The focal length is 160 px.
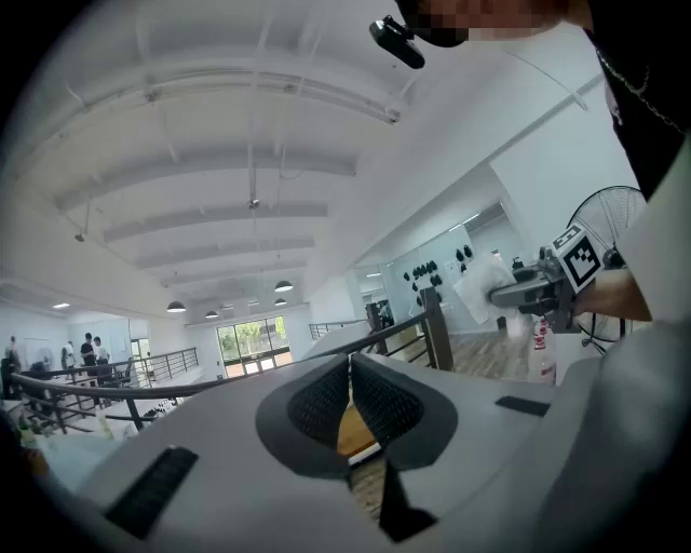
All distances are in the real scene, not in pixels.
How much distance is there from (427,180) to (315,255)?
4.007 m

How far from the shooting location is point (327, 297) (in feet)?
17.270

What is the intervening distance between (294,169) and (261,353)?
7.763 meters

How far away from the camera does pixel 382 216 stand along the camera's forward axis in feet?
7.437

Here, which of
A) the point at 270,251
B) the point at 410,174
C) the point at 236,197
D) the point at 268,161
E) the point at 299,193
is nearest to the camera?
the point at 410,174

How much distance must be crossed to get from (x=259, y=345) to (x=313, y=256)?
5.170 meters

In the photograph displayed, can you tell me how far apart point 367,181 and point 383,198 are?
0.525 metres

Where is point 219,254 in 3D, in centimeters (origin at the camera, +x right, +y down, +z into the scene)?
(-347.0, -57.6, 378.7)

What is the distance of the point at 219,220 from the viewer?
2754mm

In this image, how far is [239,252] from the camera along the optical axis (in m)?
4.055

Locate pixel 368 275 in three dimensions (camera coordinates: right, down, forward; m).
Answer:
(0.721, 0.019, 5.306)

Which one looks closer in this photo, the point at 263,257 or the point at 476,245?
the point at 476,245

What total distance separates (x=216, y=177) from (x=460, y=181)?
3351 mm

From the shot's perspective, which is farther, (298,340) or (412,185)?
(298,340)

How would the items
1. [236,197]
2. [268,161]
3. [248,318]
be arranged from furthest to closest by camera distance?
[248,318] → [236,197] → [268,161]

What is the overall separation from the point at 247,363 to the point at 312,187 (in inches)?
311.86

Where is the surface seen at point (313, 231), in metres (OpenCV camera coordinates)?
(-0.981, -1.299, 4.692)

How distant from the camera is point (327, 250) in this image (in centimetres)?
415.8

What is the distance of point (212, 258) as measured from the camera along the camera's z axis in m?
3.947

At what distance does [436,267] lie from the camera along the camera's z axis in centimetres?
359.0

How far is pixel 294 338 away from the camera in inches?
279.94

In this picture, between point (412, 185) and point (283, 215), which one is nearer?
point (412, 185)

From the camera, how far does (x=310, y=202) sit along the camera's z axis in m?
3.443
